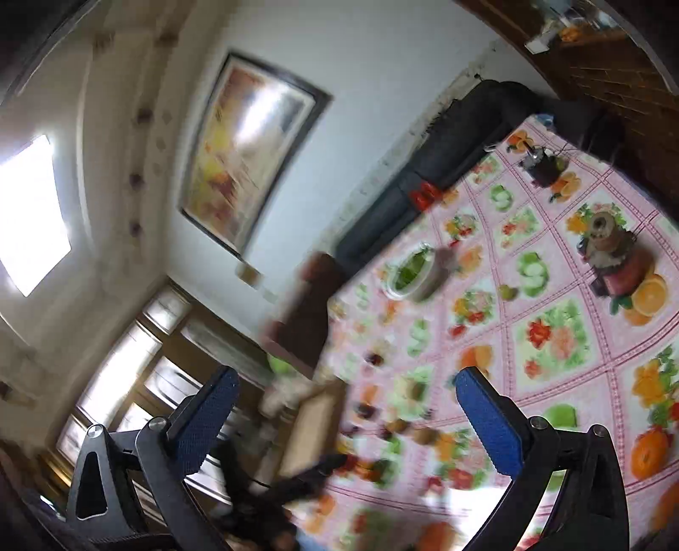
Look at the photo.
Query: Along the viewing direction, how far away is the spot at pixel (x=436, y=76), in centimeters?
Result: 117.0 centimeters, roughly.
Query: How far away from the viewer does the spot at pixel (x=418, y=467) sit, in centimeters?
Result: That's 27.0 centimeters.
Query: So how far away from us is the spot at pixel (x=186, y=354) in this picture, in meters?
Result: About 2.952 meters from the camera.
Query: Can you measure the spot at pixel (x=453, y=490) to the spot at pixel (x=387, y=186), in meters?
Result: roughly 1.765 meters
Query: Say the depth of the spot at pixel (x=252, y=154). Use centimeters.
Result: 191.0 centimeters from the camera.
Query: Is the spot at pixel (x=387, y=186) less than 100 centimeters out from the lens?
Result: No
